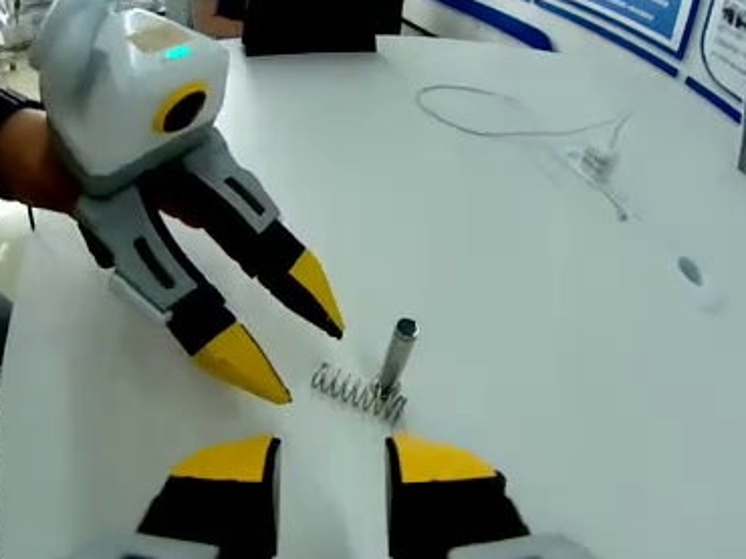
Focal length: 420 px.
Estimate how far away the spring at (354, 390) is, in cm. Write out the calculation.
Physical size ≈ 5.3 cm
Edge pixels: (315, 373), (402, 412)
Size in the image = √((402 - 315)² + (412 - 373)²) = 95 px
Depth = focal length · physical size / size in the image = 420 · 5.3 / 95 = 23.4 cm
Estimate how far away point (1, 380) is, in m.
0.195
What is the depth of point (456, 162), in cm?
42.5
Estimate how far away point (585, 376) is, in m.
0.238
